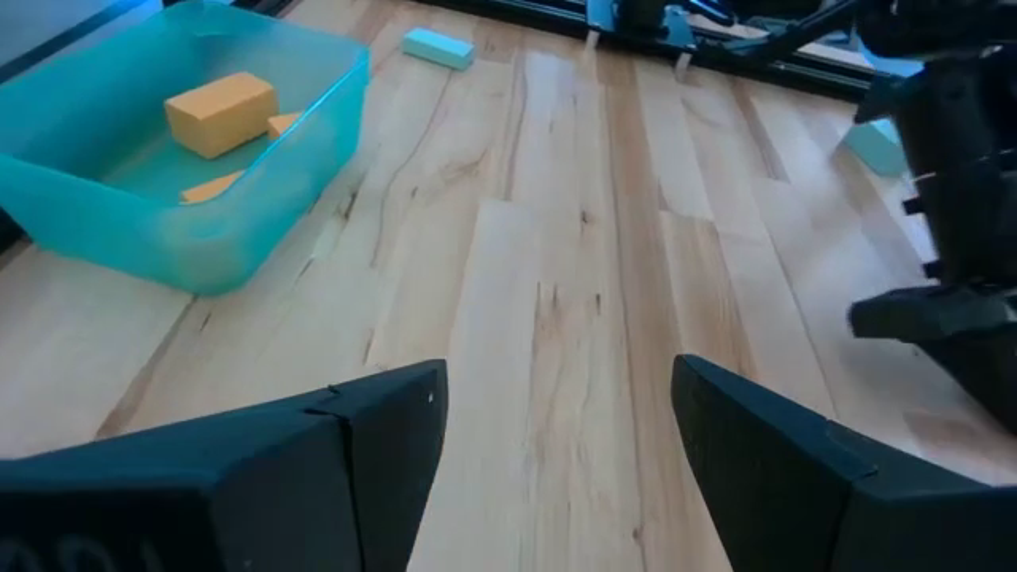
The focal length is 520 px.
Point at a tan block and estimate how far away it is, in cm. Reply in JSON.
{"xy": [216, 113], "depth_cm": 31.5}
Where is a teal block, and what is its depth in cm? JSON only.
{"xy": [433, 46], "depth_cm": 46.9}
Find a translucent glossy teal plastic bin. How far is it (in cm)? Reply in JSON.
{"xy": [115, 204], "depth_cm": 20.9}
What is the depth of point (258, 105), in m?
0.336
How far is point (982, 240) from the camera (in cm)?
28.2
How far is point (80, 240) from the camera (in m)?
0.241
